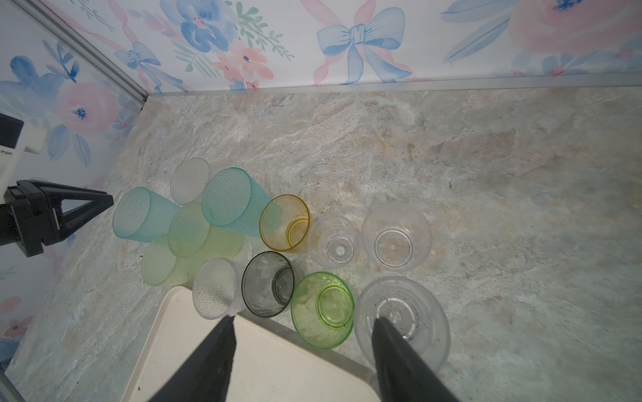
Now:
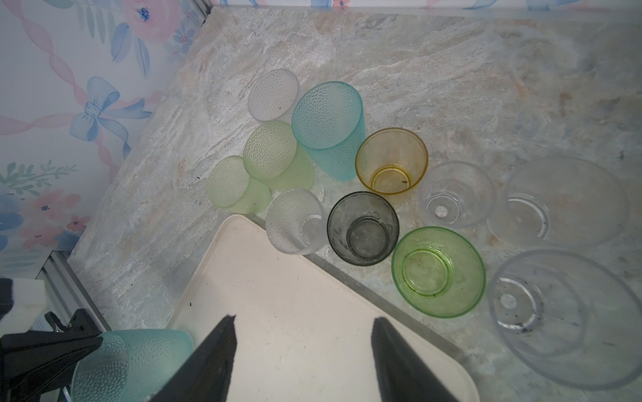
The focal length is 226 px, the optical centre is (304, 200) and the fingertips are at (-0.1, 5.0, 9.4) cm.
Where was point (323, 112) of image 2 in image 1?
[223, 194]
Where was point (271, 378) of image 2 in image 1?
out of view
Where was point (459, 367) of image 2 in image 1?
[368, 387]
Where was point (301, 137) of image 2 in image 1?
[209, 218]
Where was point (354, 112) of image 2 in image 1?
[246, 191]
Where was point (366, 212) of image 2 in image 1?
[283, 263]
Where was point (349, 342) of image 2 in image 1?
[284, 386]
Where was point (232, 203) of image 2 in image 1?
[163, 280]
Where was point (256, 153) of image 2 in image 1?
[180, 233]
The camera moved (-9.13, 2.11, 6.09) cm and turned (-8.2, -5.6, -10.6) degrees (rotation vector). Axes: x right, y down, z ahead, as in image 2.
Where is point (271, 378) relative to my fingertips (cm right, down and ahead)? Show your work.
Same point in image 1: out of view, so can't triangulate
Depth by eye ~ 29.7 cm
Right of the camera ~ -4.4 cm
Down from the camera ~ 21.8 cm
From the fingertips = (right, down, depth) - fingertips = (-4.4, 21.8, 29.7) - (-0.1, 5.0, 9.4) = (-4.3, 16.8, 20.3) cm
If I closed now, would that point be between the fingertips? no
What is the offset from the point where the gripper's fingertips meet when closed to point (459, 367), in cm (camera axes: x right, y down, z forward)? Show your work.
Same point in image 1: (368, 387)
Lens distortion: small
With the camera's turn undone = (368, 387) rotated by (8.2, 5.6, 10.6) degrees = (354, 351)
Shift in x = 354 - 459 = -105 px
Pixels from centre = 354 - 304 = 50 px
Depth = (focal length * move right - pixels from centre * move ahead) / shift = (226 * (-9.13) - 50 * 6.09) / (-105) = (-2063.38 - 304.5) / (-105) = -2367.88 / (-105) = 22.6 cm
Right of the camera ~ 15.7 cm
Down from the camera ~ 15.7 cm
From the fingertips = (right, down, depth) - fingertips = (15.7, 15.7, 22.6) - (-0.1, 5.0, 9.4) = (15.8, 10.7, 13.2) cm
If I closed now, would that point be between the fingertips? no
